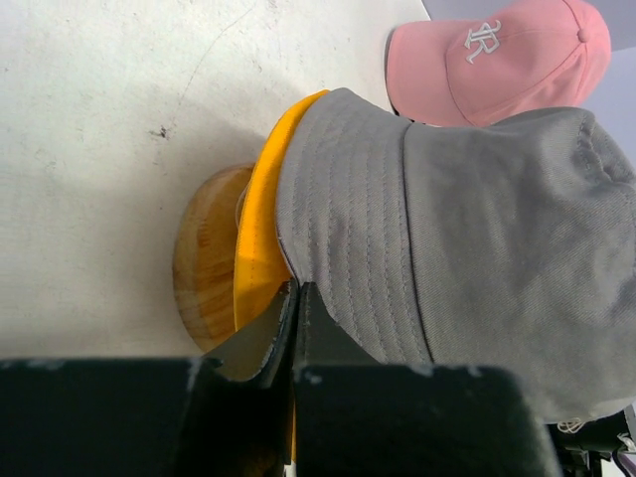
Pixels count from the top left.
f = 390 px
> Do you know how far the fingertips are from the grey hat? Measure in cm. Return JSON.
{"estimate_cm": 5.9}
